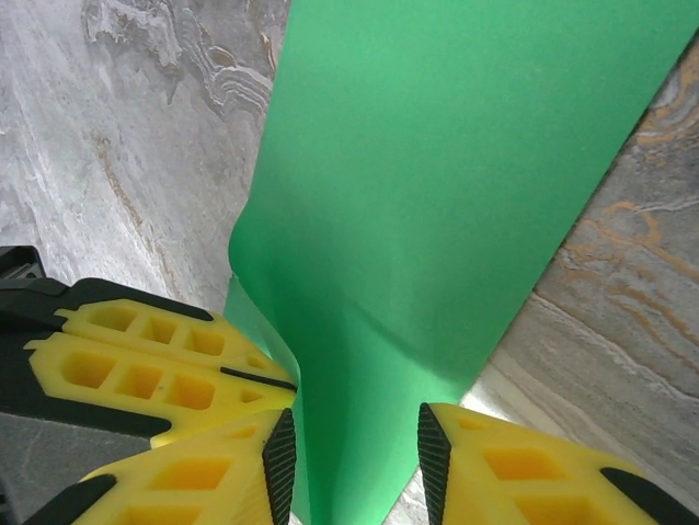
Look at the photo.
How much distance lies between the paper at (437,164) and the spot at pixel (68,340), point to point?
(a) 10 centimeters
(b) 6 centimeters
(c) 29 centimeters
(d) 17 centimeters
a
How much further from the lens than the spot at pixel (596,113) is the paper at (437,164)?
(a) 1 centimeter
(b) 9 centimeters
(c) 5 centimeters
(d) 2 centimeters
d
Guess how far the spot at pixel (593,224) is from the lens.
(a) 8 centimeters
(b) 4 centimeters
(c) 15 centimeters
a
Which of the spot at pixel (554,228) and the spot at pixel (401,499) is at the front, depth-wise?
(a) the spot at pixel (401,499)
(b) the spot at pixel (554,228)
b
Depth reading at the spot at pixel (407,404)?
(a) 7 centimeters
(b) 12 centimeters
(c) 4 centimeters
b
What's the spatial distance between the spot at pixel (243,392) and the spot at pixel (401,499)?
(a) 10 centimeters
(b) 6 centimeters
b
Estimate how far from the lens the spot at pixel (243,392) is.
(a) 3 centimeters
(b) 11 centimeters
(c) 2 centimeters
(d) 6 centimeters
b
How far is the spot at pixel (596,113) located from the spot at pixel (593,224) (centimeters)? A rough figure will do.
2 centimeters
